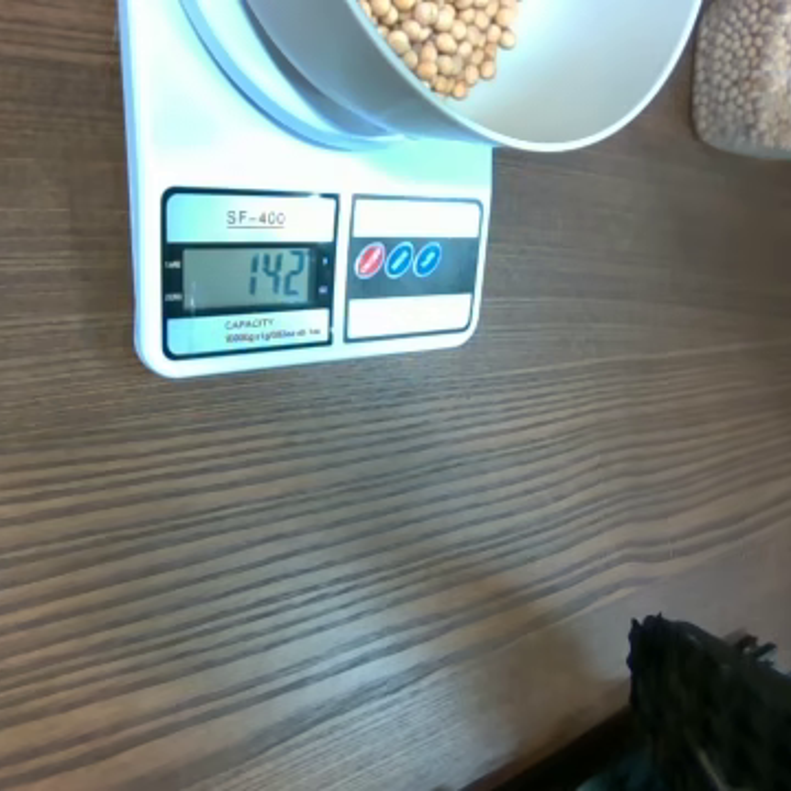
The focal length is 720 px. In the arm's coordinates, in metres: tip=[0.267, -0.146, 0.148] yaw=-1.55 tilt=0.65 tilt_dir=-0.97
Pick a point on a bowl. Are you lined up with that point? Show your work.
Bowl: pixel (587, 64)
Going straight down, the gripper lands at: (47, 447)
Error right in the picture ~ 0.158 m
Error up in the picture ~ 0.128 m
Picture right, in the arm's axes = (cos(yaw), sin(yaw)) = (cos(-1.55), sin(-1.55)) = (0.021, -1.000)
Picture up, in the arm's axes = (-sin(yaw), cos(yaw)) = (1.000, 0.021)
Move = error right * picture right + error up * picture up = 0.158 * (0.021, -1.000) + 0.128 * (1.000, 0.021) = (0.131, -0.155) m
New position = tip + move = (0.267, -0.146) + (0.131, -0.155) = (0.398, -0.301) m
Length of the move = sqrt(0.131**2 + (-0.155)**2) = 0.203 m
Lined up (within 0.02 m)? 0.203 >= 0.02, so no
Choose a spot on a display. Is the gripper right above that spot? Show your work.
Display: pixel (236, 275)
Going straight down, the gripper lands at: (47, 447)
Error right in the picture ~ 0.058 m
Error up in the picture ~ 0.057 m
Picture right, in the arm's axes = (cos(yaw), sin(yaw)) = (cos(-1.55), sin(-1.55)) = (0.021, -1.000)
Picture up, in the arm's axes = (-sin(yaw), cos(yaw)) = (1.000, 0.021)
Move = error right * picture right + error up * picture up = 0.058 * (0.021, -1.000) + 0.057 * (1.000, 0.021) = (0.058, -0.057) m
New position = tip + move = (0.267, -0.146) + (0.058, -0.057) = (0.325, -0.203) m
Length of the move = sqrt(0.058**2 + (-0.057)**2) = 0.081 m
Lined up (within 0.02 m)? 0.081 >= 0.02, so no
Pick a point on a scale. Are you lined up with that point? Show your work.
Scale: pixel (308, 216)
Going straight down, the gripper lands at: (47, 447)
Error right in the picture ~ 0.086 m
Error up in the picture ~ 0.078 m
Picture right, in the arm's axes = (cos(yaw), sin(yaw)) = (cos(-1.55), sin(-1.55)) = (0.021, -1.000)
Picture up, in the arm's axes = (-sin(yaw), cos(yaw)) = (1.000, 0.021)
Move = error right * picture right + error up * picture up = 0.086 * (0.021, -1.000) + 0.078 * (1.000, 0.021) = (0.080, -0.084) m
New position = tip + move = (0.267, -0.146) + (0.080, -0.084) = (0.347, -0.230) m
Length of the move = sqrt(0.080**2 + (-0.084)**2) = 0.116 m
Lined up (within 0.02 m)? 0.116 >= 0.02, so no
